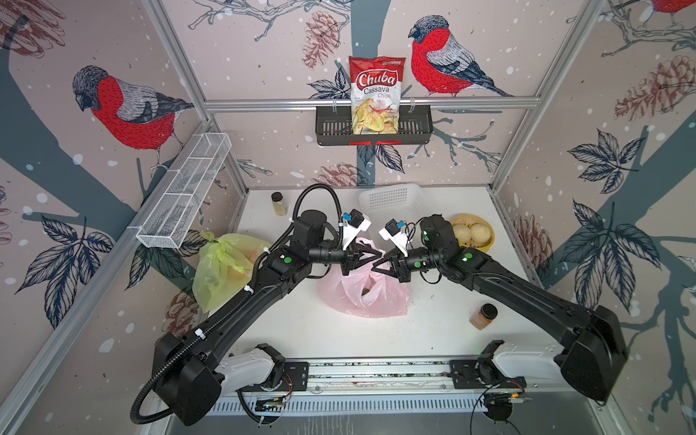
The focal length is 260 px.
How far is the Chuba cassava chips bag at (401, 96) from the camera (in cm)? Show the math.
Opposite edges: (397, 133), (405, 58)
True size ≈ 23.9 cm
Size in pixels = sqrt((405 - 397)^2 + (133 - 58)^2) = 75 px
Depth = focal length * true size / size in pixels = 260 * 23.9 / 75 = 82.9 cm
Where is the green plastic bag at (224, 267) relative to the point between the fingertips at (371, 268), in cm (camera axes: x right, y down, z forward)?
-44.7, 2.2, 11.5
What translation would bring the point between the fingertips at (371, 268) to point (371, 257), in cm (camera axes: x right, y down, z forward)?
-0.2, -3.5, -3.1
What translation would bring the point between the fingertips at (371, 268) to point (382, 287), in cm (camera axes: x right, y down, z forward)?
2.9, 4.4, -2.6
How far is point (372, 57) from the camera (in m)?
0.869
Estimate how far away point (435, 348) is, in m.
0.806
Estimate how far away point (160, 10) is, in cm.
72.3
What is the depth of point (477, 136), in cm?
110.7
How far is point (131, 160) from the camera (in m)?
0.683
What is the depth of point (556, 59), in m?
0.841
